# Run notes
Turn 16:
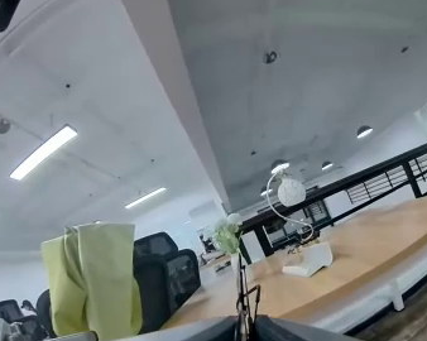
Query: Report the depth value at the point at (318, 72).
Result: 344 cm.
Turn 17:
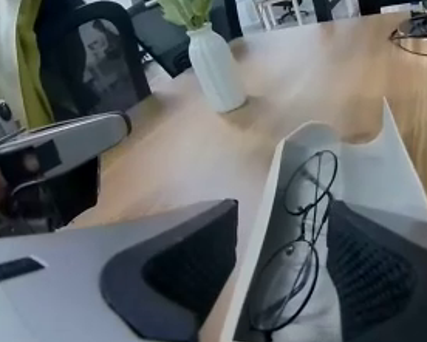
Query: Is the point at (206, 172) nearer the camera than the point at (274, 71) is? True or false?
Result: True.
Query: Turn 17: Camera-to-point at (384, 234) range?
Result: 7 cm.
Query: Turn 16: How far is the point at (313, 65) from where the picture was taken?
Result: 326 cm.
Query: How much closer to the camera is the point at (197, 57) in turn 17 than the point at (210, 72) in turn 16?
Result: 278 cm.
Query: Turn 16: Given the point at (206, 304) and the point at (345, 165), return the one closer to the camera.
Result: The point at (206, 304).
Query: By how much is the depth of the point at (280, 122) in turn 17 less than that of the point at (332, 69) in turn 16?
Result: 314 cm.
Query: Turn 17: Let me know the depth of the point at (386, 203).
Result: 13 cm.
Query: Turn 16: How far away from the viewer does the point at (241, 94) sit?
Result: 364 cm.
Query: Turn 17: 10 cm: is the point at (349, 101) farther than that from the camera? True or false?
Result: True.
